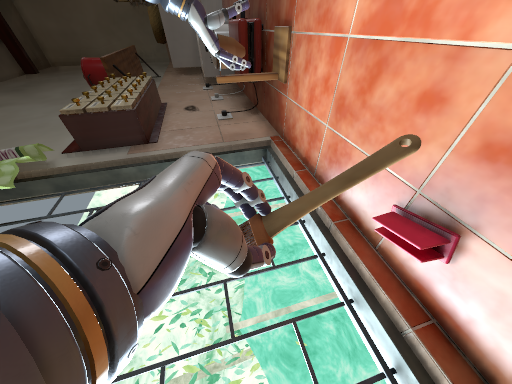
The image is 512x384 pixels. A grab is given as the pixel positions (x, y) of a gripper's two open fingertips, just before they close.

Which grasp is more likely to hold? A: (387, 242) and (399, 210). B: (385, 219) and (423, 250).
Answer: A

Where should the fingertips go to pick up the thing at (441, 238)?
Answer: [[389, 244], [390, 205]]

